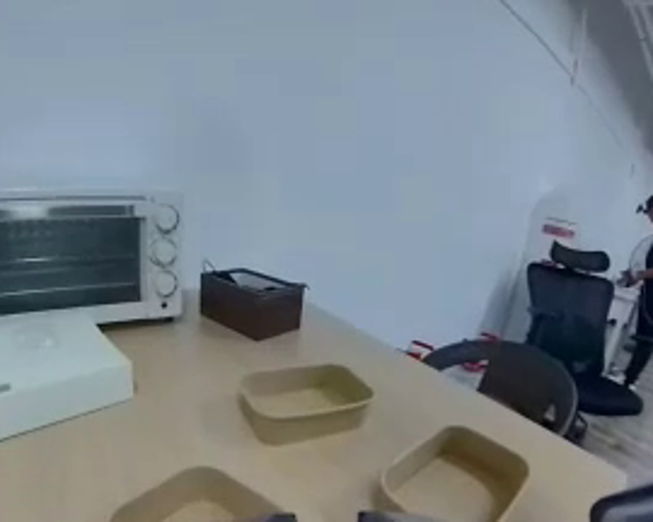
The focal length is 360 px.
Question: Using depth, how far is the spot at (564,515) from the spot at (407,151)? I need it in inches. Round it.
Answer: 51 inches

Question: Using depth, how far is the spot at (308,129) from the spot at (151,167)? I need it in inches. Round it.
Answer: 19 inches

Question: Using depth, how far is the spot at (419,385) from the spot at (557,503)? I need it in inches. Round it.
Answer: 12 inches

Question: From the camera's point of view, which is nearer: the spot at (593,470) or the spot at (564,515)?
Answer: the spot at (564,515)

Question: Which would the camera see as farther away: the spot at (407,151) or the spot at (419,385)?
Answer: the spot at (407,151)

